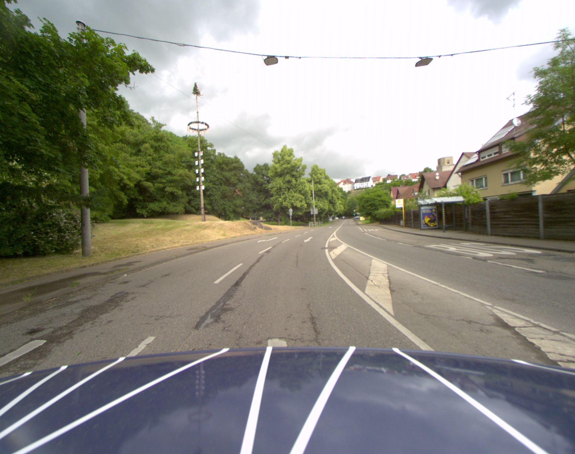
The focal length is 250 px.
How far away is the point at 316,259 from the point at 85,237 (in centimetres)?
953

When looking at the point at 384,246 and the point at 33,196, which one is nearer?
the point at 33,196

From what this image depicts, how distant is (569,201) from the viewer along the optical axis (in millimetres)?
11093

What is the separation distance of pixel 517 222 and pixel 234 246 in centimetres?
1566

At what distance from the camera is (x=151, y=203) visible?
116ft

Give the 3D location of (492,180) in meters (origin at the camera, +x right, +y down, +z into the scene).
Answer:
(21.69, -4.98, 27.97)

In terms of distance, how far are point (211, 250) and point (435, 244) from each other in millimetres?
12748

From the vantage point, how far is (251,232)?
90.3ft

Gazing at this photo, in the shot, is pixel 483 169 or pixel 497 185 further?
pixel 483 169

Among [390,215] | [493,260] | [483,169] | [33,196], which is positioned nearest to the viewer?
[33,196]

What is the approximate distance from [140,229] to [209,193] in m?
25.4

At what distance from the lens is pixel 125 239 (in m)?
15.2

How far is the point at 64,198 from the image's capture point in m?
7.28

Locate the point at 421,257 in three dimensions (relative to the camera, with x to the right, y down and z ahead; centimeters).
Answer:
(544, 124, 1054)

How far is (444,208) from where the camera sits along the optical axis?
2279cm

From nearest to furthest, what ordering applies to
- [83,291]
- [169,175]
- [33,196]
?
[83,291] → [33,196] → [169,175]

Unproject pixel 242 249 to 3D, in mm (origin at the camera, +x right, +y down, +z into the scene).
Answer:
(-2768, 1350, 14399)

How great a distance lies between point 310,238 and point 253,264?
461 inches

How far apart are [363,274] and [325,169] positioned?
217ft

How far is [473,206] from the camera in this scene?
57.9 ft

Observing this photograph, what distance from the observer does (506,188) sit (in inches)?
1028

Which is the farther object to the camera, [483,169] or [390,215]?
[390,215]

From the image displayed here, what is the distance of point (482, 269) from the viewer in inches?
319
